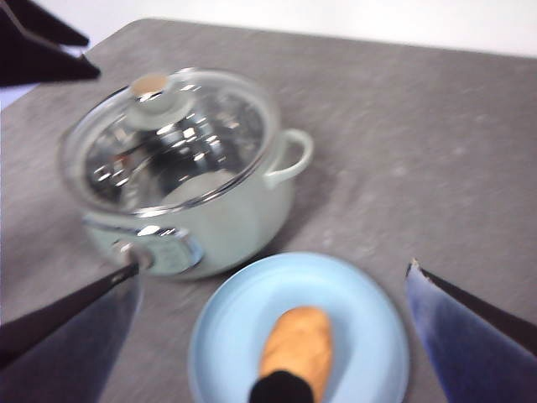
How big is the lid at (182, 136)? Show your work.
Physical size: about 23.2 cm
Endpoints: (61, 167), (278, 113)
Size in the image = sqrt((278 - 61)^2 + (167 - 113)^2) = 224 px
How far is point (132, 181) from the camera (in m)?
0.477
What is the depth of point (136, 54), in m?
0.851
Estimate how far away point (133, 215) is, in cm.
34.1
